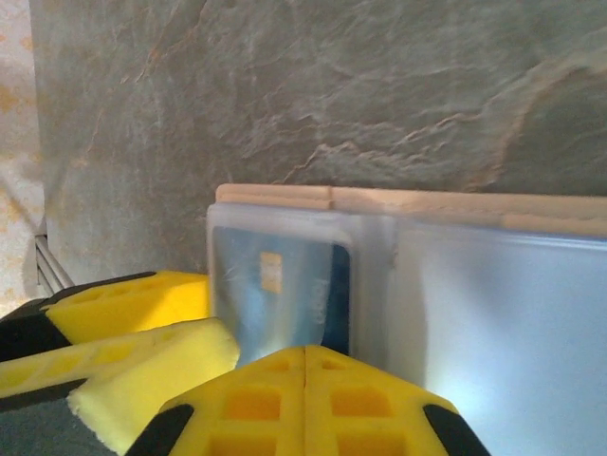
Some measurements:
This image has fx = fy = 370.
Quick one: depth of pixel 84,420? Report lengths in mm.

78 mm from the camera.

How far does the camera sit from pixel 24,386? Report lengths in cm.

Close to 8.4 cm.

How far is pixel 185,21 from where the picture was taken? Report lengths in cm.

Roughly 15.0 cm.

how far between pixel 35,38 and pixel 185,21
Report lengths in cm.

It's about 34.4 cm.

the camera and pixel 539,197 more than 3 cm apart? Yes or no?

Yes.

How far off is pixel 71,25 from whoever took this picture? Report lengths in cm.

I'd say 27.7 cm.

